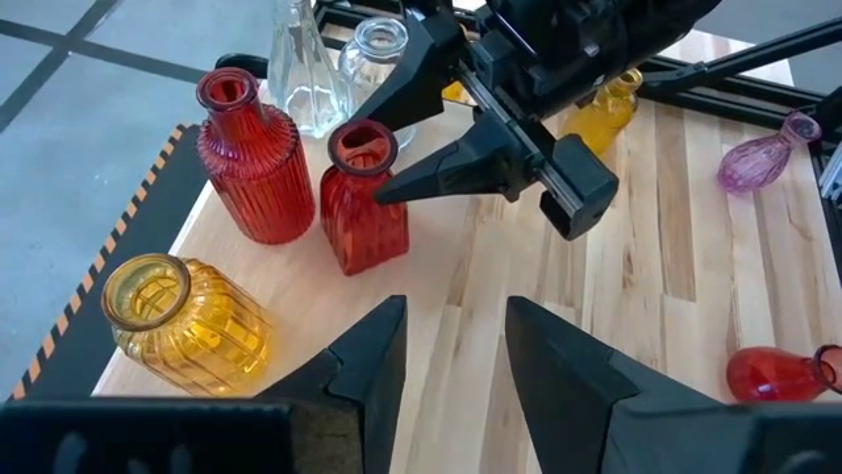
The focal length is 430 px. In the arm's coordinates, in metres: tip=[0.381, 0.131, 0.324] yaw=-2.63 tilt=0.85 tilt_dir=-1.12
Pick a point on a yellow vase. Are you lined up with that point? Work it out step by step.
Yellow vase: at (191, 324)
Spot straight below the gripper: (414, 428)
Offset right in the image ≈ -0.113 m
Offset up in the image ≈ 0.024 m
Image right, in the arm's axes = (cos(yaw), sin(yaw)) = (cos(-2.63), sin(-2.63)) = (-0.872, -0.490)
Image up, in the arm's axes = (-sin(yaw), cos(yaw)) = (0.490, -0.872)
Move = offset right · image right + offset up · image up = -0.113 · (-0.872, -0.490) + 0.024 · (0.490, -0.872) = (0.110, 0.034) m
Goal = tip + move = (0.381, 0.131) + (0.110, 0.034) = (0.491, 0.165) m
Distance to move = √(0.110² + 0.034²) = 0.115 m
Lined up (within 0.02 m)? 0.115 ≥ 0.02, so no
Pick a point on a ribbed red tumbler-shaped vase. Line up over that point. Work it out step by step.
Ribbed red tumbler-shaped vase: at (250, 140)
Spot straight below the gripper: (414, 428)
Offset right in the image ≈ -0.099 m
Offset up in the image ≈ 0.123 m
Image right, in the arm's axes = (cos(yaw), sin(yaw)) = (cos(-2.63), sin(-2.63)) = (-0.872, -0.490)
Image up, in the arm's axes = (-sin(yaw), cos(yaw)) = (0.490, -0.872)
Move = offset right · image right + offset up · image up = -0.099 · (-0.872, -0.490) + 0.123 · (0.490, -0.872) = (0.147, -0.059) m
Goal = tip + move = (0.381, 0.131) + (0.147, -0.059) = (0.528, 0.072) m
Distance to move = √(0.147² + (-0.059)²) = 0.158 m
Lined up already (within 0.02 m)? 0.158 ≥ 0.02, so no
